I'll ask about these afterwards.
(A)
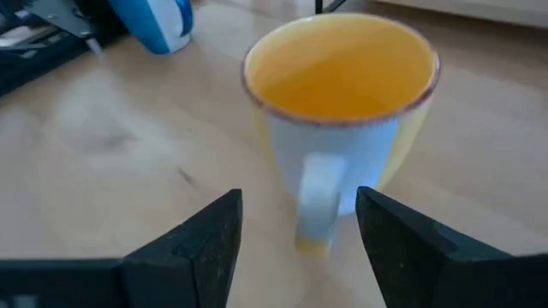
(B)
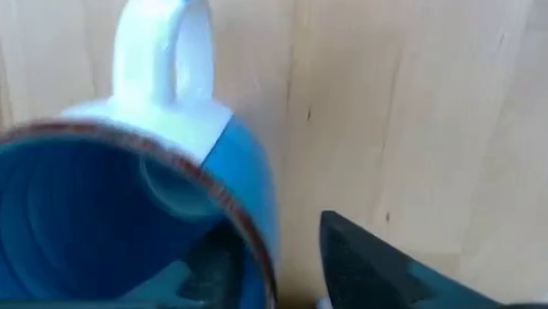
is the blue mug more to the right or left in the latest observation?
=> left
